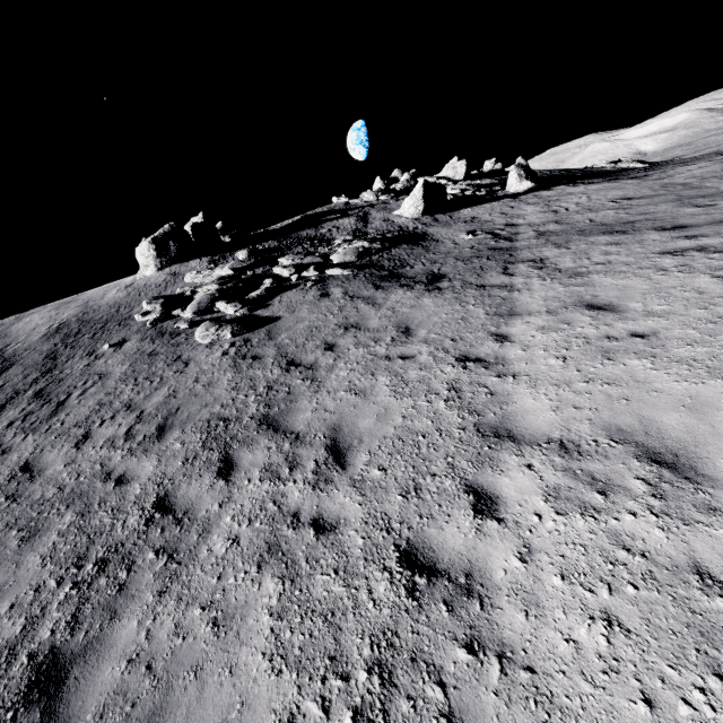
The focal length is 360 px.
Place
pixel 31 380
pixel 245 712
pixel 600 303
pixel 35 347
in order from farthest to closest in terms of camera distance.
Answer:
pixel 35 347 > pixel 31 380 > pixel 600 303 > pixel 245 712

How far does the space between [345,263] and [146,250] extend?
1187cm

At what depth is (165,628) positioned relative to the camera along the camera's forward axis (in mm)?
3975

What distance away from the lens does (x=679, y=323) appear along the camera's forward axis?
5.82 m

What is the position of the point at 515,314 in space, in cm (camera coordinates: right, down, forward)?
(351, -107, 822)

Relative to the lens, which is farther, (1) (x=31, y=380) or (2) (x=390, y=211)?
(2) (x=390, y=211)

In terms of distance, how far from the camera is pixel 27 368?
1230cm

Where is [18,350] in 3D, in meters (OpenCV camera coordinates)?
(-13.03, -0.41, 13.73)

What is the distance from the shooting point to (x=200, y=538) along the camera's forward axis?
4.98m

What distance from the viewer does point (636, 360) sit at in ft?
17.7

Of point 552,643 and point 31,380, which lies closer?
point 552,643

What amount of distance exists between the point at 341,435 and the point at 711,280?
734 centimetres

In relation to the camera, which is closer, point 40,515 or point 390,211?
point 40,515

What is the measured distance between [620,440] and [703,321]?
10.1 feet

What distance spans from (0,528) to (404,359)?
7.67m

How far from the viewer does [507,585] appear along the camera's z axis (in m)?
3.38

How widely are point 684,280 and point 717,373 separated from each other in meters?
3.38

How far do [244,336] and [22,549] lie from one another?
271 inches

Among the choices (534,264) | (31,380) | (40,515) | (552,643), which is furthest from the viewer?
(31,380)

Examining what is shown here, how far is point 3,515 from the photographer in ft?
20.6

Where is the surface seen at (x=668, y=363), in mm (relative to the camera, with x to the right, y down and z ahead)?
(4345, 24, 5121)

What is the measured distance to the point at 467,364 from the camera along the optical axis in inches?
272

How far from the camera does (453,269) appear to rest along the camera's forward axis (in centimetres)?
1241
